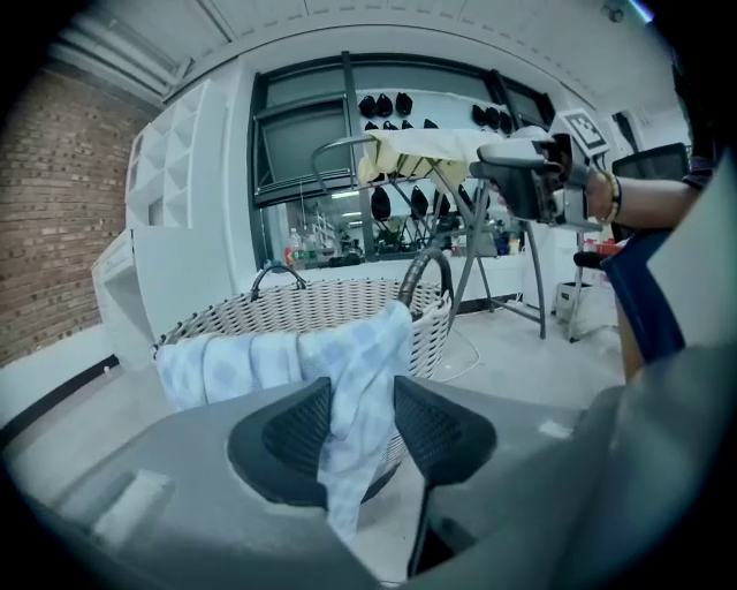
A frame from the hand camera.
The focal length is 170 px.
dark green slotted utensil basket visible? no
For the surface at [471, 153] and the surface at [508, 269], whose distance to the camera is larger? the surface at [508, 269]
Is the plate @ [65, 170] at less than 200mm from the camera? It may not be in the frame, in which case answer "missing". missing
